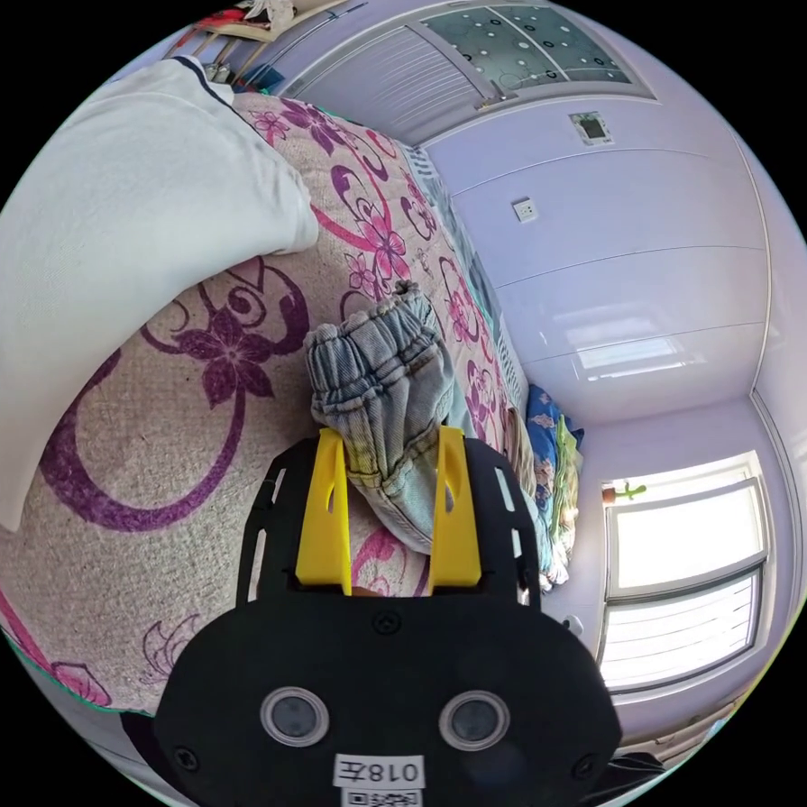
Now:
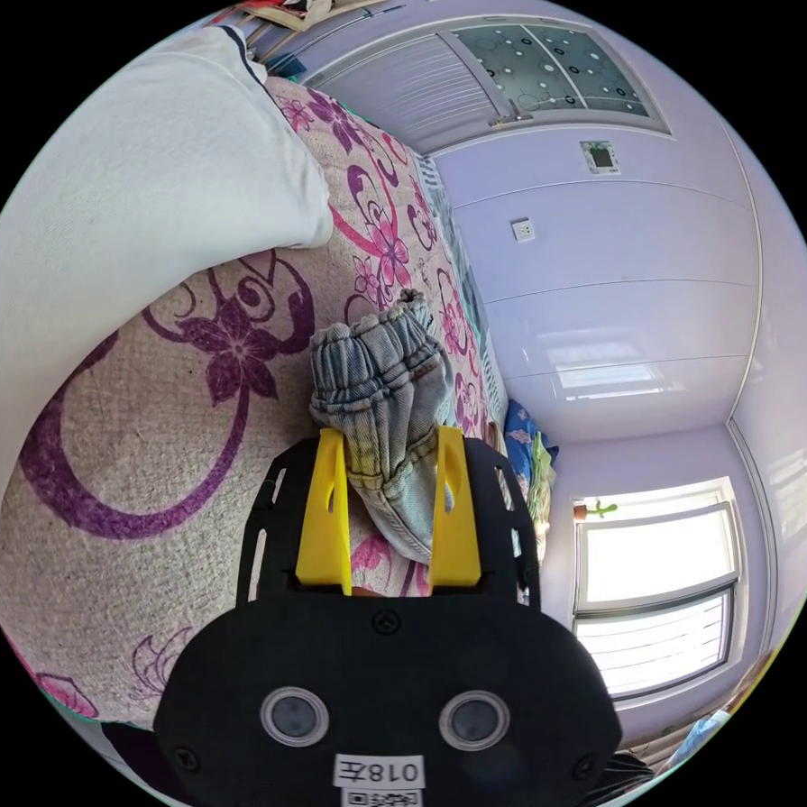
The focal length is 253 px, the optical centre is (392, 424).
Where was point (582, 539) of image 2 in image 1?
[612, 523]
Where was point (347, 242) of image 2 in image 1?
[337, 241]
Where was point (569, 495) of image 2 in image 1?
[597, 478]
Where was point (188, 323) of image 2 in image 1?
[184, 335]
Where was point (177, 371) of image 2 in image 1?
[175, 379]
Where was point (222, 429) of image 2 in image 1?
[220, 429]
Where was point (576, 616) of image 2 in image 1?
[608, 603]
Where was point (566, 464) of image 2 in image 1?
[593, 447]
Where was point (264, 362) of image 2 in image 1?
[258, 364]
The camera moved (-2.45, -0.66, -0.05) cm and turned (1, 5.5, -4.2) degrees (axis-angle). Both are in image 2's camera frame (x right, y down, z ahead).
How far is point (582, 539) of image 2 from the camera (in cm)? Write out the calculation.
Same point in image 1: (612, 523)
Lens distortion: too large to triangulate
Estimated depth ≈ 159.7 cm
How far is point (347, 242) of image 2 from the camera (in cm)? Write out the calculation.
Same point in image 1: (337, 241)
Lens distortion: too large to triangulate
Estimated depth ≈ 29.1 cm
